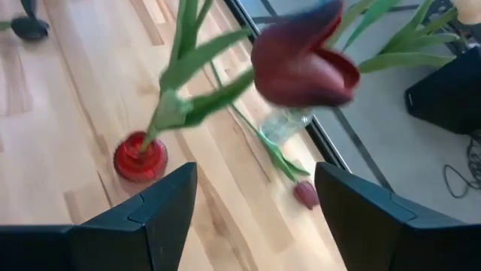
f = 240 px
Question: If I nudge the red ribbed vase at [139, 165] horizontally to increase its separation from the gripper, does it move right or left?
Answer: left

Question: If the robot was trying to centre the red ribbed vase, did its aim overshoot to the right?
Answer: yes

